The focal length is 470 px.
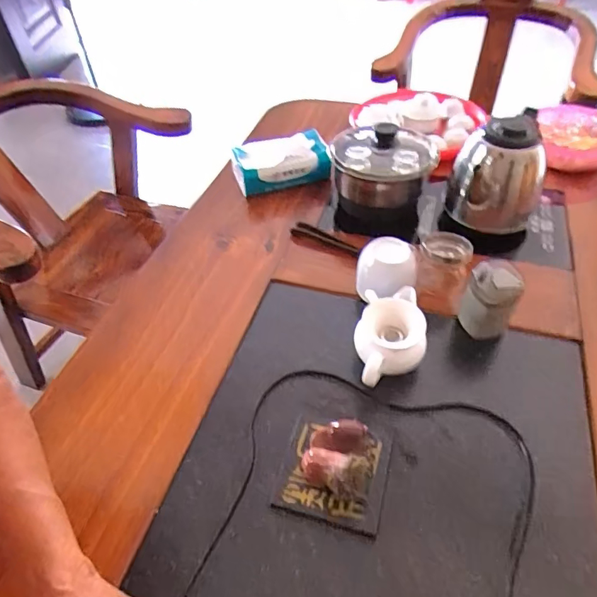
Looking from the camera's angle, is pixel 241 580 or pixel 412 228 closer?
pixel 241 580

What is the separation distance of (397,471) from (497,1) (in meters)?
1.627

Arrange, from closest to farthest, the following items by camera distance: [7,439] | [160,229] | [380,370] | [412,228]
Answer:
[7,439], [380,370], [412,228], [160,229]

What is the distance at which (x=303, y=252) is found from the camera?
0.696 metres

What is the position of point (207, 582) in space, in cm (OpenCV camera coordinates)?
(-7.9, 24.7, 40.6)

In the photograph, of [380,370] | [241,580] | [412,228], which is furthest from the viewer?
[412,228]

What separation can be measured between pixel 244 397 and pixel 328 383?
0.099 metres

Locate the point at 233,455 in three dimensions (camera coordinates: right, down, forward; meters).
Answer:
(-0.068, 0.163, 0.486)

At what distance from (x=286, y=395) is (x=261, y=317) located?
0.403 ft

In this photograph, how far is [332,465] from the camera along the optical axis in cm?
44.0

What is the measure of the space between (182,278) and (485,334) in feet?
1.381

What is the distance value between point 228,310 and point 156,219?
0.802 meters

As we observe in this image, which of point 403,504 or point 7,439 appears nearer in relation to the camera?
point 7,439

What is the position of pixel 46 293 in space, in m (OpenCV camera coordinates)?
(-0.622, -0.013, 1.155)

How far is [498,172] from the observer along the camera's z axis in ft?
2.231

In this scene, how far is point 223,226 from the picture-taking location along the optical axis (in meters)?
0.745

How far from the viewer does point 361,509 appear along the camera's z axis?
438 millimetres

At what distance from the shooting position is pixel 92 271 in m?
1.246

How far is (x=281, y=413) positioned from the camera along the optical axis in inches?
20.57

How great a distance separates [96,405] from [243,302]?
8.92 inches

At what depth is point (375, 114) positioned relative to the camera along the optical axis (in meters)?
0.937

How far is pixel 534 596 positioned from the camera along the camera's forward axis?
1.278 feet
